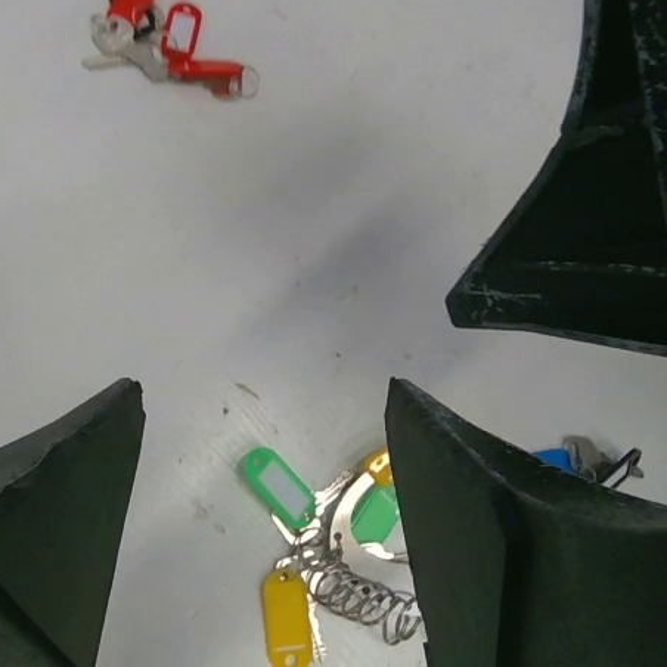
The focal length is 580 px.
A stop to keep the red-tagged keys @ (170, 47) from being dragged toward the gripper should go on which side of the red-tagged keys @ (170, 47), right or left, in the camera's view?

right

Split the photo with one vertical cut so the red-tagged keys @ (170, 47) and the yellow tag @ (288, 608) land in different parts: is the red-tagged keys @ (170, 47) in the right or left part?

left

